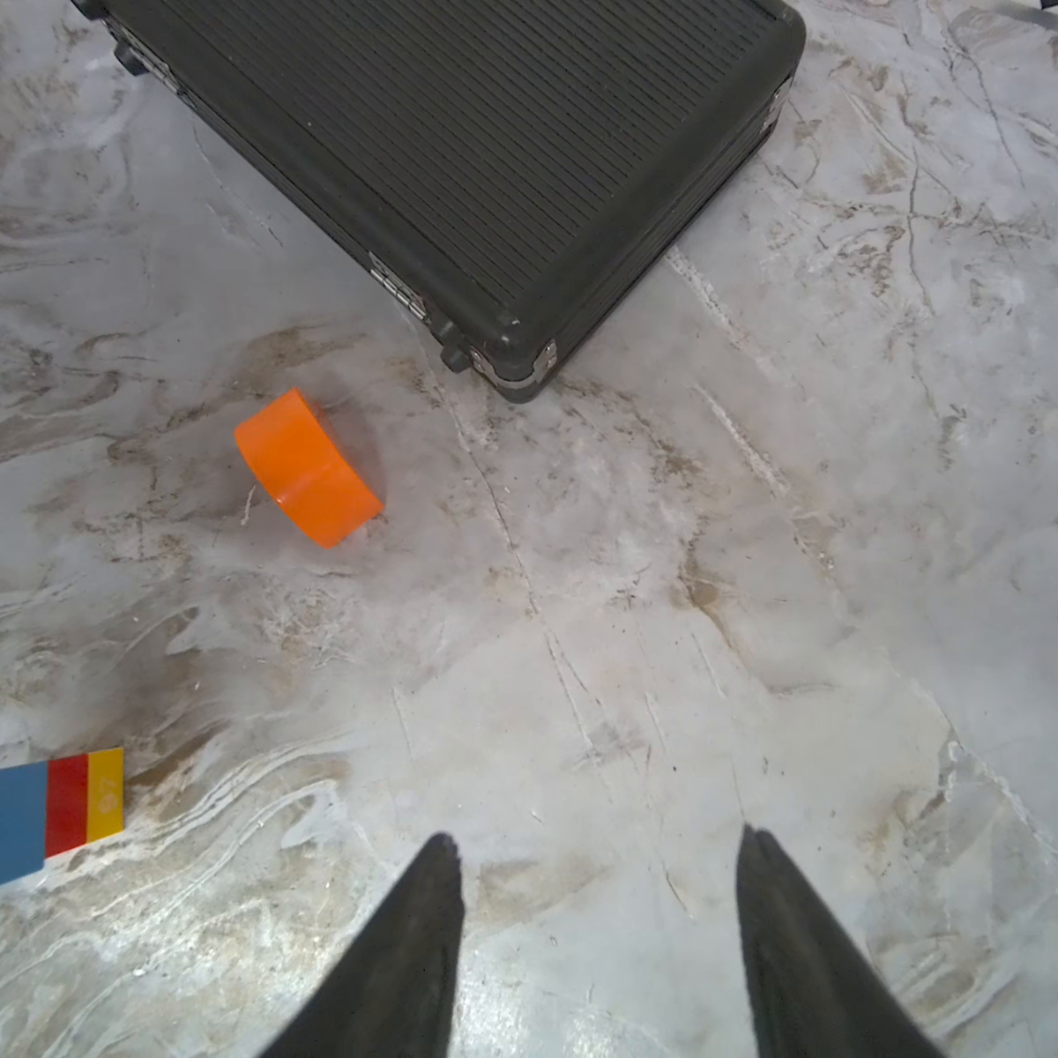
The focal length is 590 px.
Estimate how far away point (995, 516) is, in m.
0.298
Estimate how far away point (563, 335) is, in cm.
25.9
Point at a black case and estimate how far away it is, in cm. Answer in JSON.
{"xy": [502, 145], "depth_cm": 25.0}
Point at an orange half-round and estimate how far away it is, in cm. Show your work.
Location: (291, 453)
Opposite edges: (272, 495), (337, 449)
Apparent size = sqrt((337 - 272)^2 + (495 - 449)^2) = 80 px
Physical size: about 3.1 cm
Distance from the camera = focal length * physical size / apparent size = 590 * 3.1 / 80 = 22.9 cm
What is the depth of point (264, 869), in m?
0.248
